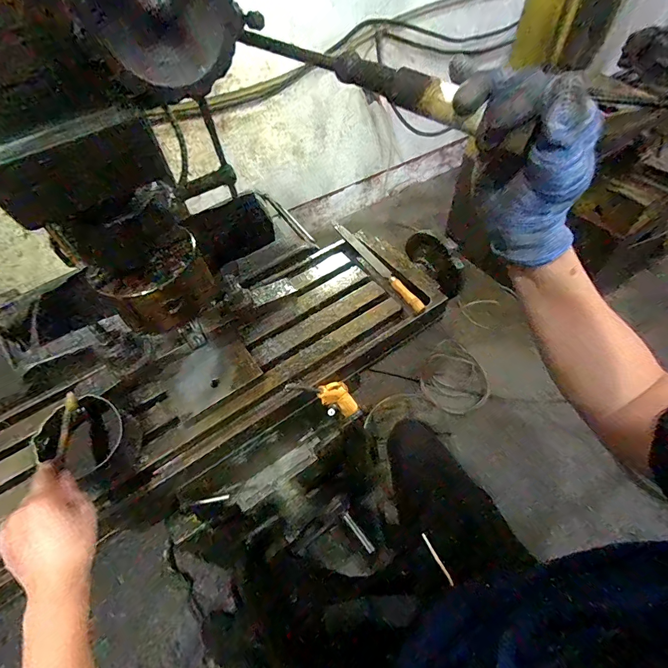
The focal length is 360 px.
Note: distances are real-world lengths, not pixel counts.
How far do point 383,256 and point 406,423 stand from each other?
34.9 centimetres

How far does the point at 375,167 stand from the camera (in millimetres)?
2010

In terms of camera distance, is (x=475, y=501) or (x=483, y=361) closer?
(x=475, y=501)

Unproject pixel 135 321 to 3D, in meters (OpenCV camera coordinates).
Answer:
(-0.276, -0.018, 0.501)

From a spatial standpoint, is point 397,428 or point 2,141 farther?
point 397,428

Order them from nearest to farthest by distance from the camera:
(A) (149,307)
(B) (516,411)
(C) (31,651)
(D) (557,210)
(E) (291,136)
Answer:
(D) (557,210) → (C) (31,651) → (A) (149,307) → (B) (516,411) → (E) (291,136)

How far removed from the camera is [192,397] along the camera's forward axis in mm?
517

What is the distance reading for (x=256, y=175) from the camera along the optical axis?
1.650m

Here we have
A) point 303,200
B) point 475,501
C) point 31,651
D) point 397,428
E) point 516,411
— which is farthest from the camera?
point 303,200

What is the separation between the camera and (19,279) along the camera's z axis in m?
1.437

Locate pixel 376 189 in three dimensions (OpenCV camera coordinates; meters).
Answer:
(0.249, -0.849, 2.122)

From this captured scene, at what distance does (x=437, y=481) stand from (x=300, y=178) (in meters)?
1.609

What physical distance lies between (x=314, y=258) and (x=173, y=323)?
0.286 m

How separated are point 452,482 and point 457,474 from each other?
0.018 metres

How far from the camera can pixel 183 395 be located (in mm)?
518

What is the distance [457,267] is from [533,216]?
1.518ft

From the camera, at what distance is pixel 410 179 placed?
2.136 m

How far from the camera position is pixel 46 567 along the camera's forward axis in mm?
319

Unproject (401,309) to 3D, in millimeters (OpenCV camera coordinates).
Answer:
(114, -42, 615)

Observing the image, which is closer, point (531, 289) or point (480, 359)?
point (531, 289)

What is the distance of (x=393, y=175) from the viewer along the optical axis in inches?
82.81

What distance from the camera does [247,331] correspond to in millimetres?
580

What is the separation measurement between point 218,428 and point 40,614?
252 millimetres
